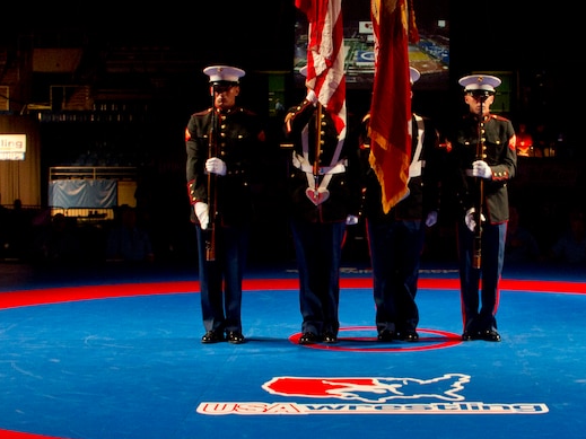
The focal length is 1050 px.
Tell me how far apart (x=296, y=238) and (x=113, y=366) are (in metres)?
2.06

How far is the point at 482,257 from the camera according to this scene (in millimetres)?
8635

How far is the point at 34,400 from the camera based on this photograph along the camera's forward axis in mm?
6270

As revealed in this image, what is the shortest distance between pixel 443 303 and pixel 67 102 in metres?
18.6

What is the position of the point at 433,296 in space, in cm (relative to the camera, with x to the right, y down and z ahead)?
(162, 89, 1208)

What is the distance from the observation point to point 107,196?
23.9m

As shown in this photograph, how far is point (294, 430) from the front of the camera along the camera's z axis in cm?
531

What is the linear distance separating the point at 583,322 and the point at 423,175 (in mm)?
2166

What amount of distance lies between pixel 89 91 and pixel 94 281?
14.2 m

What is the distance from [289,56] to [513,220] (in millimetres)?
10565

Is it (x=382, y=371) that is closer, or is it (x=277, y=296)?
(x=382, y=371)

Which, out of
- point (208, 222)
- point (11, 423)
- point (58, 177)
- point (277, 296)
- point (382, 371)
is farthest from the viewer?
point (58, 177)

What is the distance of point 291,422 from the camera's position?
5.49 meters

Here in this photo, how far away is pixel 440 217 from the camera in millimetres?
19168

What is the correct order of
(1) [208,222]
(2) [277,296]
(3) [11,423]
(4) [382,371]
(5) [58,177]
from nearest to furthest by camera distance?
(3) [11,423]
(4) [382,371]
(1) [208,222]
(2) [277,296]
(5) [58,177]

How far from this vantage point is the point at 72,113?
25624 millimetres

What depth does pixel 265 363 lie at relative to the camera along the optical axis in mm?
7496

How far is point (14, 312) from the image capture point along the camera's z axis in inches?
422

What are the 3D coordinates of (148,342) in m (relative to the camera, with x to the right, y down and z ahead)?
(-1.16, 0.99, 8.55)

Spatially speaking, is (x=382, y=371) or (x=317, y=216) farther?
(x=317, y=216)

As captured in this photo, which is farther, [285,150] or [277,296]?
[277,296]

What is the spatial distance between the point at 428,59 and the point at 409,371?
17.6 m

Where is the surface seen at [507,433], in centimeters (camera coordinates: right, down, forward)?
(106, 106, 517)
